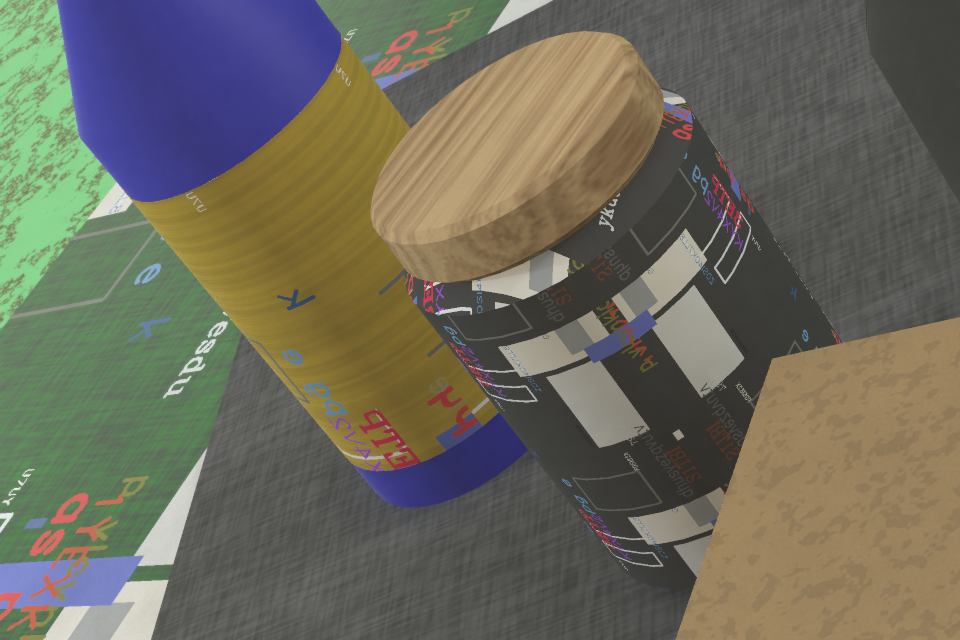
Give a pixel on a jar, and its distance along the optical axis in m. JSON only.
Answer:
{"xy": [599, 285], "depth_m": 0.447}

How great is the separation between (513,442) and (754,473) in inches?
6.77

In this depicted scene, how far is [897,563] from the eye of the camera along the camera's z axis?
37.7 centimetres

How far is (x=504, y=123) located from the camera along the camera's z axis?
1.533ft

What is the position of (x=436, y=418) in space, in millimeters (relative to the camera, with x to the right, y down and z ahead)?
(-12, 26, 576)

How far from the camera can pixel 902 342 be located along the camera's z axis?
1.390 feet

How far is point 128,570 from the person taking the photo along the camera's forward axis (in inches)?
26.33

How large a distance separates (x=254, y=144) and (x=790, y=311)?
14.2 centimetres

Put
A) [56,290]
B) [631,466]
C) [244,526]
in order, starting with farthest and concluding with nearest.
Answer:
[56,290] → [244,526] → [631,466]

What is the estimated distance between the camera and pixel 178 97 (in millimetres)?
526

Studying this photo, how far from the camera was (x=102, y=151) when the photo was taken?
0.54 metres

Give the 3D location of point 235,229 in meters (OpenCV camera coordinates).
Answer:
(-0.061, -0.023, 0.544)

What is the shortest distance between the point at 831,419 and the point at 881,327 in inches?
4.97

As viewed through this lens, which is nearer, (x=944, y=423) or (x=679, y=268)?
(x=944, y=423)

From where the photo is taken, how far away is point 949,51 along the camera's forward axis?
0.23m

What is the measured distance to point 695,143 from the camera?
18.13 inches

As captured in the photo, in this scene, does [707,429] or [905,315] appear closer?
[707,429]
